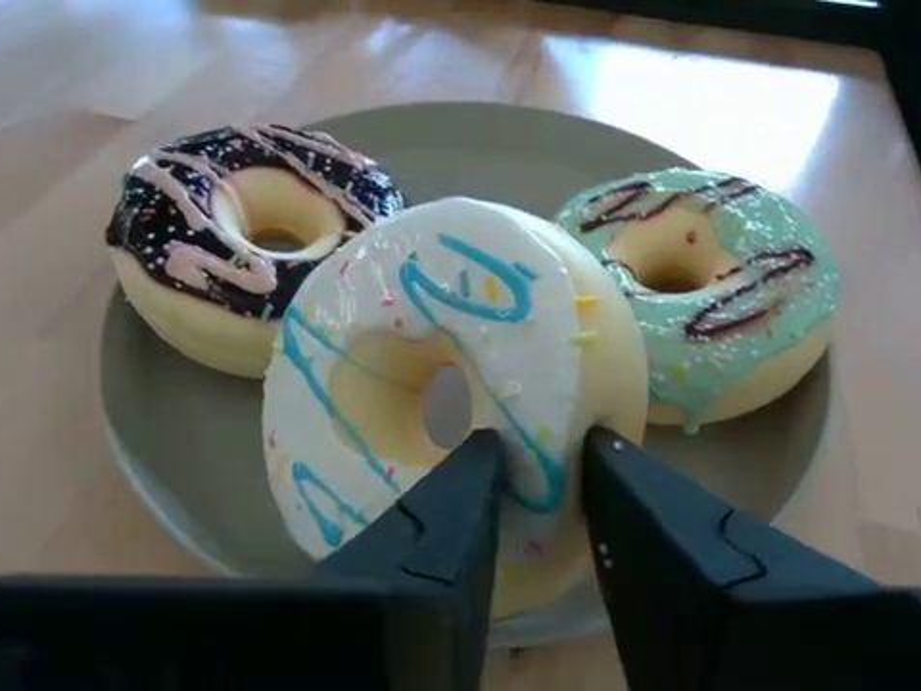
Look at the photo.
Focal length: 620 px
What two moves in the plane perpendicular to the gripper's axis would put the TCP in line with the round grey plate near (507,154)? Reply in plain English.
It's 0.005m right and 0.044m up.

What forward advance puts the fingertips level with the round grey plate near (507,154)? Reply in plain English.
Still 0.164m.

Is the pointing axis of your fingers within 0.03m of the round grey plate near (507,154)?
Nope.

